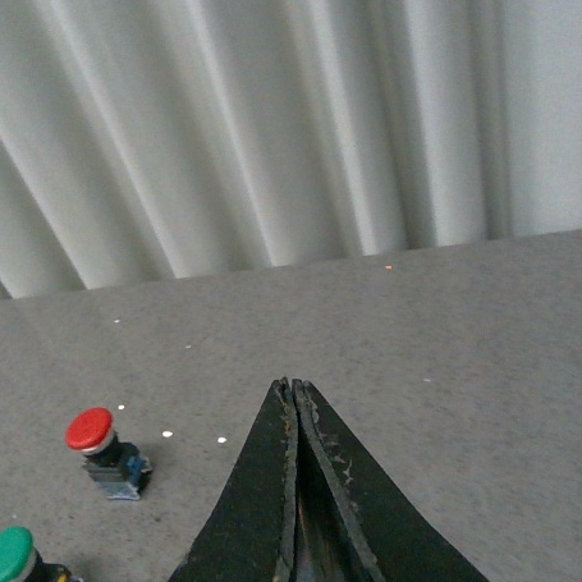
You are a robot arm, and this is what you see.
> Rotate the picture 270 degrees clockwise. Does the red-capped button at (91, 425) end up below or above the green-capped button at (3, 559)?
above
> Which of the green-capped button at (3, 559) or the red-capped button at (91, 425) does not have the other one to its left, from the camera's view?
the green-capped button
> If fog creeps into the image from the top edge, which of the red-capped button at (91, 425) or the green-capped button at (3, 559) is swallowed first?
the red-capped button
